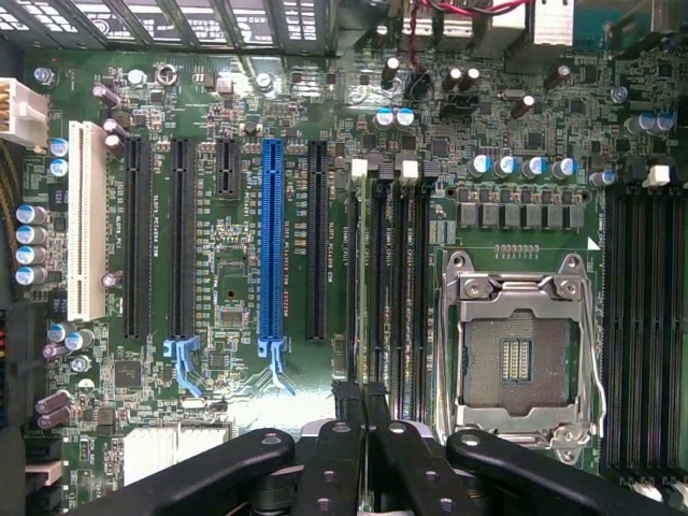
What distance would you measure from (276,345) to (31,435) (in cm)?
11.9

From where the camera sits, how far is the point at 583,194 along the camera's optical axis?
204 mm

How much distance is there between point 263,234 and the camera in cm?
19.4

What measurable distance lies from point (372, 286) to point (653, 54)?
0.18m

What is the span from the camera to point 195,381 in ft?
0.65

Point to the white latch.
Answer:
[360, 166]

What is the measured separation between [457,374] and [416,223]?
0.243ft

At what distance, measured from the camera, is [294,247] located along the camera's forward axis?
19.8 cm

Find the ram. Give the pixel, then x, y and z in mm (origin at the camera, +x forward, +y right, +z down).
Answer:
(360,291), at (198, 8, 13)

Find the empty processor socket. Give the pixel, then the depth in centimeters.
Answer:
(521, 360), 20.1 centimeters

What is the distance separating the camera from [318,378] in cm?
19.9

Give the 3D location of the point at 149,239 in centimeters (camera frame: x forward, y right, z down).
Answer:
(19.5, -8.9, -1.1)

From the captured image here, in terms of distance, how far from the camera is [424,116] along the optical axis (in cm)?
20.1

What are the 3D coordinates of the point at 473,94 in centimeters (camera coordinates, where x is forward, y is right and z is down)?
(19.8, 6.1, -7.9)

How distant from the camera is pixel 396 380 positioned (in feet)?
0.66

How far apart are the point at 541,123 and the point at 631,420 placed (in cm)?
15.2

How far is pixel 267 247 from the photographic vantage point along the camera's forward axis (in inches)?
7.67
